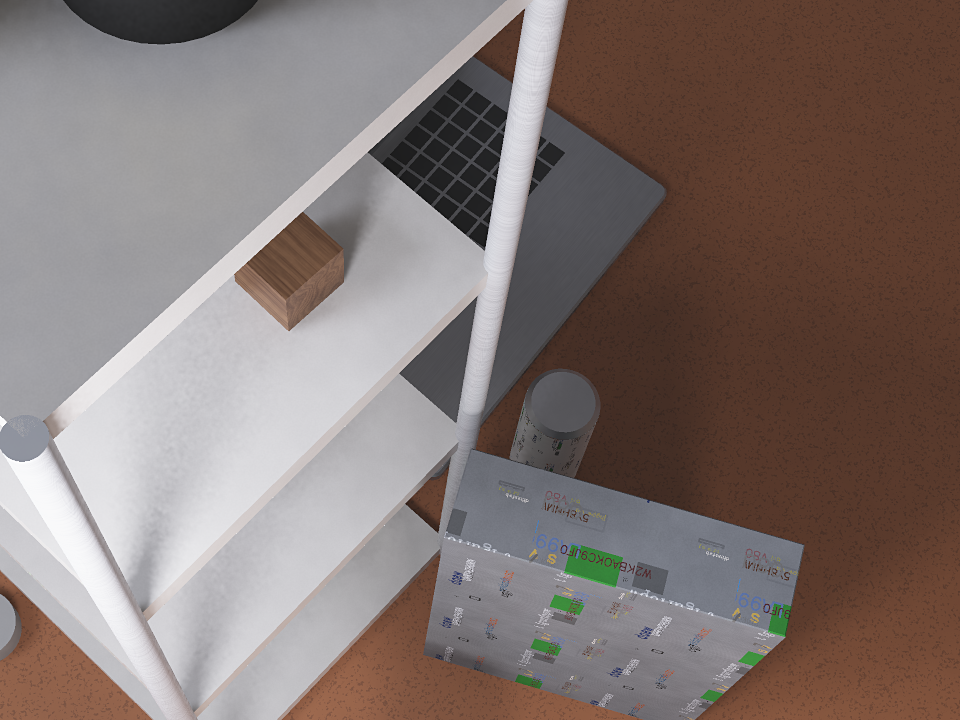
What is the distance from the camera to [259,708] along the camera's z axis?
1.165 meters

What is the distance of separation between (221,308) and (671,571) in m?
0.311

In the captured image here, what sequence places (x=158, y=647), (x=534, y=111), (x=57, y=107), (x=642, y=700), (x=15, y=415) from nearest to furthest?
1. (x=15, y=415)
2. (x=57, y=107)
3. (x=534, y=111)
4. (x=158, y=647)
5. (x=642, y=700)

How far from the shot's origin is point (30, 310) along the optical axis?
0.493 metres

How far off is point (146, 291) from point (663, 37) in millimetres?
993

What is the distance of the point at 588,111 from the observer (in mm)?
1387

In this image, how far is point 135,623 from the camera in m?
0.677

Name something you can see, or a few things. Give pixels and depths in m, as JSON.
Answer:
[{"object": "box", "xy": [604, 592], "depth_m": 0.927}, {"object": "can", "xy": [556, 422], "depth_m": 1.137}]

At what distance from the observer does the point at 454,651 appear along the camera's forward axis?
1.165 m

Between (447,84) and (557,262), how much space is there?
0.606ft

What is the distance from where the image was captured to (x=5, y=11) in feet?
1.742

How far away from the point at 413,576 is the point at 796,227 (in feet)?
1.435

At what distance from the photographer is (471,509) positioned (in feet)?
3.027

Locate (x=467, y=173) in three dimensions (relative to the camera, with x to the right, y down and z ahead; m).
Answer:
(-0.010, -0.152, 1.342)

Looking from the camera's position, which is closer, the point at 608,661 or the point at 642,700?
the point at 608,661

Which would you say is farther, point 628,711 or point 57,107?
point 628,711

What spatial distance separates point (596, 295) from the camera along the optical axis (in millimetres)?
1323

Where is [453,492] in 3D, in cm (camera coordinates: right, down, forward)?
(-1.8, 8.8, 108.7)
